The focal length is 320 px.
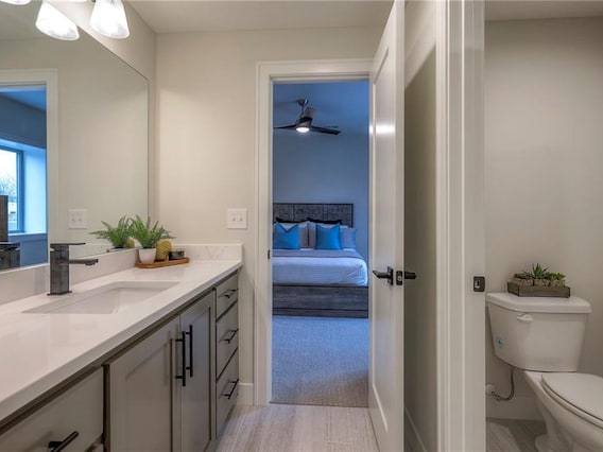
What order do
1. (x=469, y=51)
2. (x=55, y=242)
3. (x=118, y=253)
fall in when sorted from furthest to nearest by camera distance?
(x=118, y=253) > (x=55, y=242) > (x=469, y=51)

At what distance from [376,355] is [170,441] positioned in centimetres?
109

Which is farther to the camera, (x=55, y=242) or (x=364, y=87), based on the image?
(x=364, y=87)

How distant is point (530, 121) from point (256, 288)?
192 centimetres

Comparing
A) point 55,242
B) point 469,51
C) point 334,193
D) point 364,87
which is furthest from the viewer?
point 334,193

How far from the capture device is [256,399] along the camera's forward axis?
6.68ft

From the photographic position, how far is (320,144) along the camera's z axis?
19.2 feet

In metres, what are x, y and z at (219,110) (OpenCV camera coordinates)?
(-0.53, -0.74, 2.08)

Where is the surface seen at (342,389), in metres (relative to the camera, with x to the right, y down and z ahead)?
(0.28, 1.12, 2.20)

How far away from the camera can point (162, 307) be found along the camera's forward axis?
979 mm

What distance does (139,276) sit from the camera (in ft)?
5.12

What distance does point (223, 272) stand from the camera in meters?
1.63

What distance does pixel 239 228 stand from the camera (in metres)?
2.06

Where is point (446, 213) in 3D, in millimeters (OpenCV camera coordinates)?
(519, -44, 1142)

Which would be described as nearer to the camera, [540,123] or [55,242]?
[55,242]

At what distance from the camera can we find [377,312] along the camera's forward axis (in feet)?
5.64

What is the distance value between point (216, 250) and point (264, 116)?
910 millimetres

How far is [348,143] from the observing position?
5.82 metres

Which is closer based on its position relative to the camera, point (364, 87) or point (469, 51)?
point (469, 51)

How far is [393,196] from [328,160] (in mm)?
4668

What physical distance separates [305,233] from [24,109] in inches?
173

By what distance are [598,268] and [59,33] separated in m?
2.95

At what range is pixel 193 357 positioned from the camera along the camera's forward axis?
49.5 inches
